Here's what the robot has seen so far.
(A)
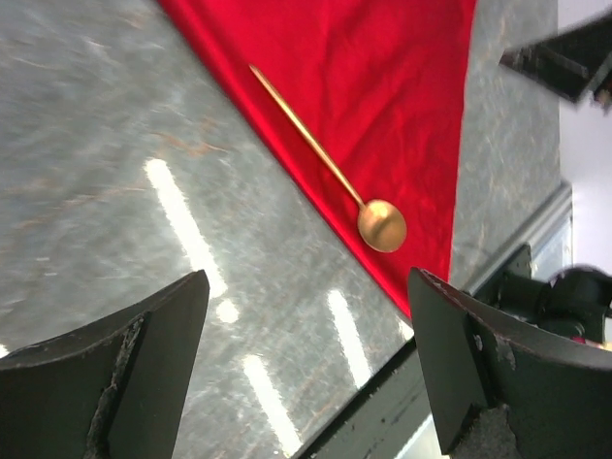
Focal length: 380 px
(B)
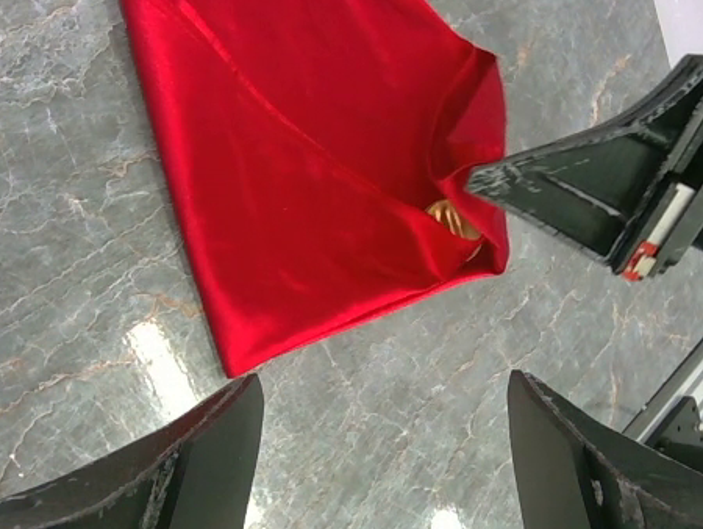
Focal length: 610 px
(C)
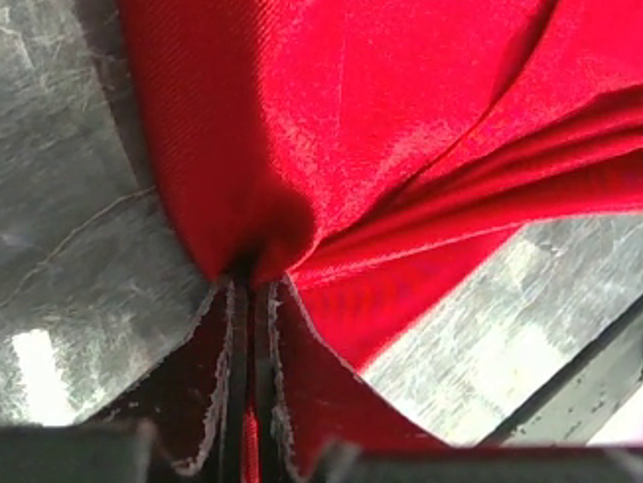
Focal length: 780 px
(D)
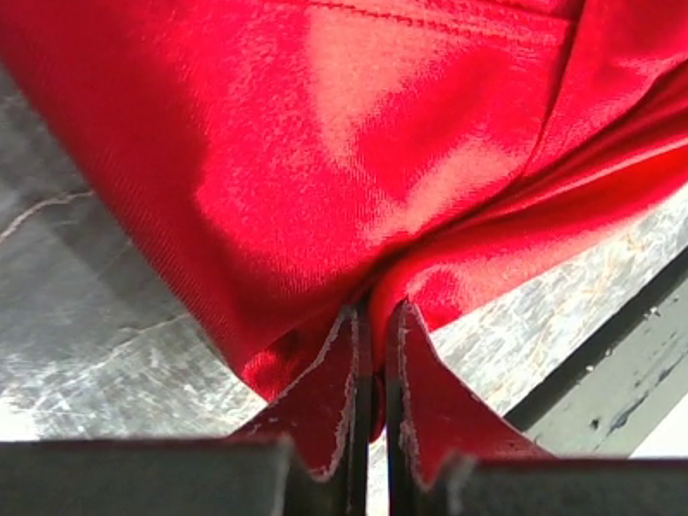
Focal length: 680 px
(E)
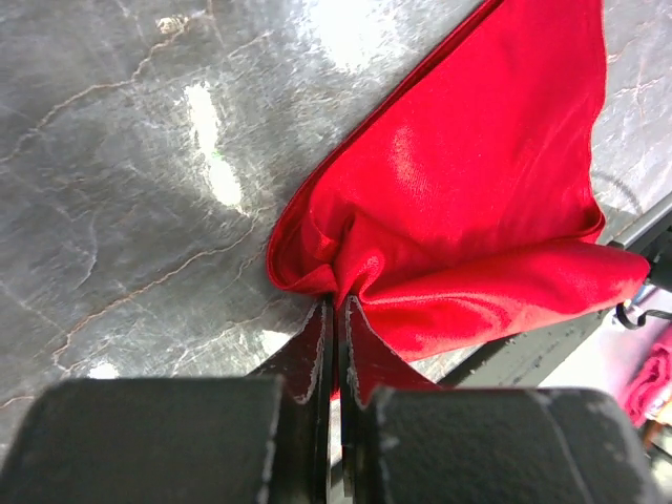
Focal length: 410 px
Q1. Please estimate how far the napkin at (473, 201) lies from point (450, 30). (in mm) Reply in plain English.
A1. 76mm

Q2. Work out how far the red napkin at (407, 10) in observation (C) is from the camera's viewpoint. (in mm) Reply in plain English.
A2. That's 143mm.

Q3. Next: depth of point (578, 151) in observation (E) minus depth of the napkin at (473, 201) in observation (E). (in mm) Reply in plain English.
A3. Close to 38mm.

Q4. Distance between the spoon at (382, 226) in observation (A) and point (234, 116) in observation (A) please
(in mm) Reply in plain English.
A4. About 174mm, straight-line.

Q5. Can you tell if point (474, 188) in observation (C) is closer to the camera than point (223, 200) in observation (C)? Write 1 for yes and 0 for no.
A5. 0

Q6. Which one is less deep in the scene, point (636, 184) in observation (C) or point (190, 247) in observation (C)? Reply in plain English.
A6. Point (190, 247) in observation (C) is nearer.

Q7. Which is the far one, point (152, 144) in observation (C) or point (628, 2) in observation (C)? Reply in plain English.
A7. It would be point (628, 2) in observation (C).

